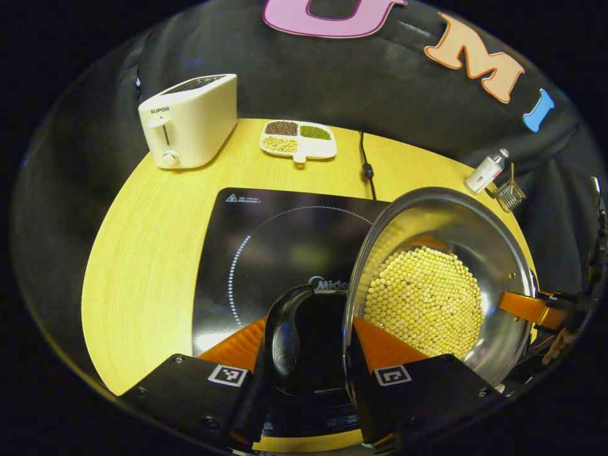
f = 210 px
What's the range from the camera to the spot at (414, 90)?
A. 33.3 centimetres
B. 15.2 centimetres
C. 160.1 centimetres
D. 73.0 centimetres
A.
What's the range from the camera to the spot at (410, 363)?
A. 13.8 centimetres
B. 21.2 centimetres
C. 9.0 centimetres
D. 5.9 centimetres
D.
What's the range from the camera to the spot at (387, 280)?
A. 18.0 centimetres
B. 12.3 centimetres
A.
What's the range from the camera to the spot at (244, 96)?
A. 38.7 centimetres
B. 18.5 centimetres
A.
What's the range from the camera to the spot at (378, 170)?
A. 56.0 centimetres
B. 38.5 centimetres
B.
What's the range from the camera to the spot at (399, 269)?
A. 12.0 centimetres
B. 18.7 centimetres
B.
